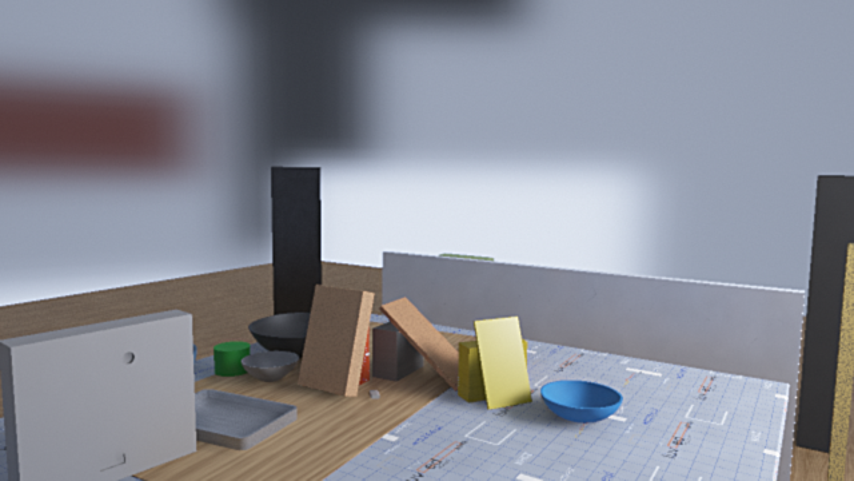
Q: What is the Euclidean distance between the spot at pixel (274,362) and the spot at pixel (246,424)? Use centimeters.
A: 21.6
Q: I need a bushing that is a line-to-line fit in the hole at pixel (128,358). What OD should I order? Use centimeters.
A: 1.3
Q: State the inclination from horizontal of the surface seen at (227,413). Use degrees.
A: 0
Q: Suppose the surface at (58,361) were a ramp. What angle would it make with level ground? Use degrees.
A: 90
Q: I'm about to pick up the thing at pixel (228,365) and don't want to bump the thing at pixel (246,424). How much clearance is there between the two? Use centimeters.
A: 9.7
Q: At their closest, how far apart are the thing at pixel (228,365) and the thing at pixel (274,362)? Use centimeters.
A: 0.7
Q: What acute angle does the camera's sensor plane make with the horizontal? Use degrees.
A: 84
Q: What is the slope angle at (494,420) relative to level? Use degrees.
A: 0
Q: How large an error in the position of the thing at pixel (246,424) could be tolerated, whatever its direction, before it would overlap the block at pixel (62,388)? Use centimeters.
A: 1.2
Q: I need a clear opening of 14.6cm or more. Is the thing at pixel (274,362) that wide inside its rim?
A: no
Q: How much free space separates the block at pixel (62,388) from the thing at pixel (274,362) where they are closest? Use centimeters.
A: 19.2
